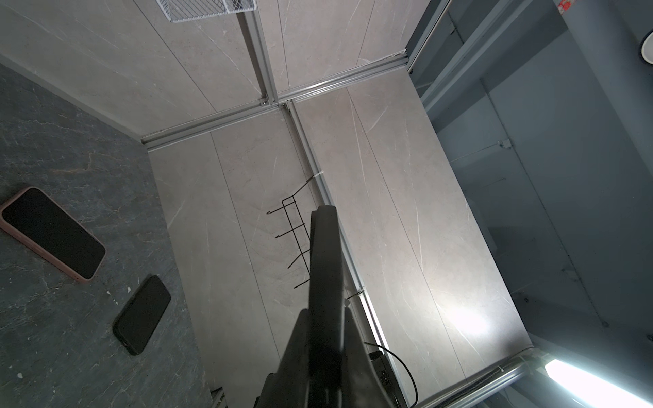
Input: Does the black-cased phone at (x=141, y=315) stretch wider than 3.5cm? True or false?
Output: True
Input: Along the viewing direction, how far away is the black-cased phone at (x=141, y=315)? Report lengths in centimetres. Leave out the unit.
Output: 45.9
